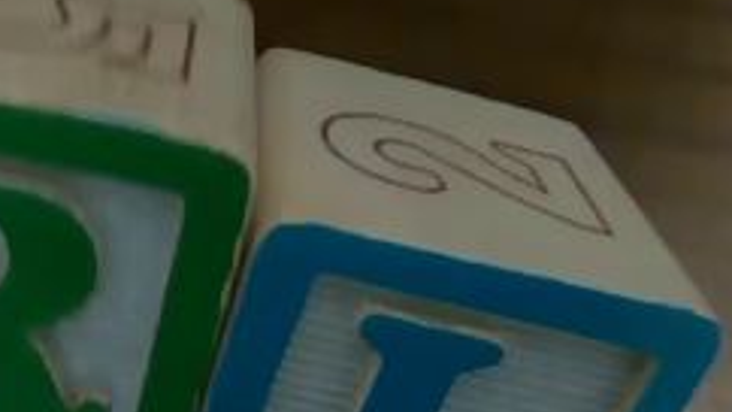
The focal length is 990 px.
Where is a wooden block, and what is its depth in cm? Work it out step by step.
Location: (470, 346)
Edge pixels: (236, 313), (684, 402)
Size in pixels = sqrt((684 - 236)^2 + (402 - 313)^2) = 457 px
Physical size: about 3.0 cm
Distance from the camera = focal length * physical size / size in pixels = 990 * 3.0 / 457 = 6.5 cm
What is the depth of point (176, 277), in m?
0.06
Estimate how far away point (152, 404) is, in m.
0.06
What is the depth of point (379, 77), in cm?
8.2
